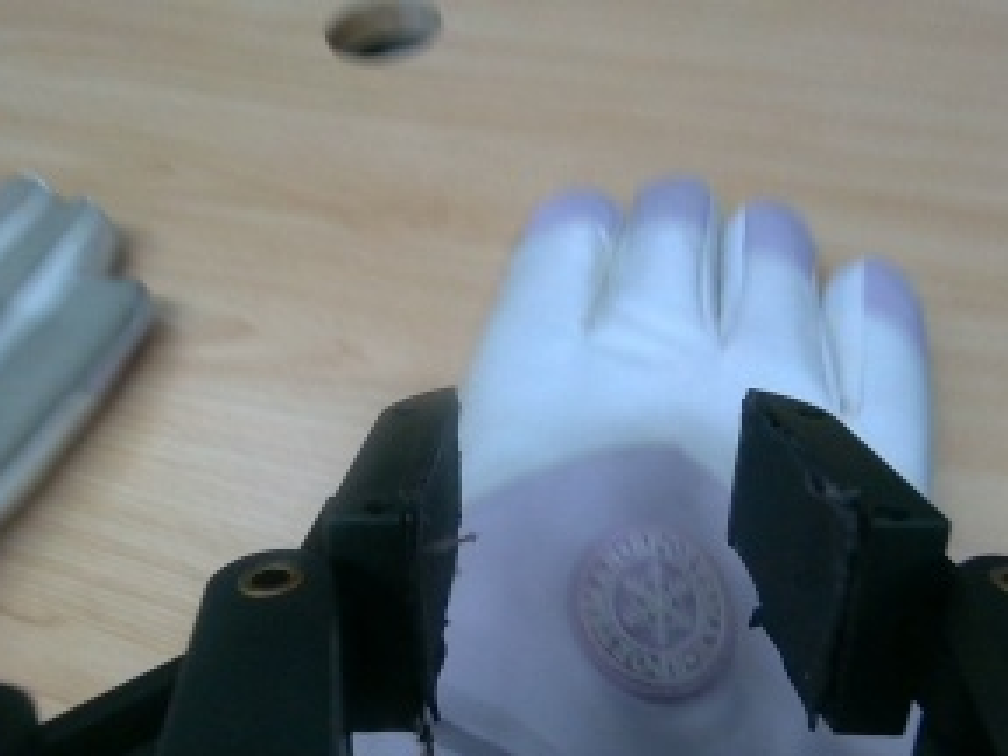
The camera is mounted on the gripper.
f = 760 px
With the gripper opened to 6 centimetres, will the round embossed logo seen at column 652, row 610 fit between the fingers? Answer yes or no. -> Yes.
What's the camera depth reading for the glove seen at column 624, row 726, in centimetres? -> 12.4 centimetres.
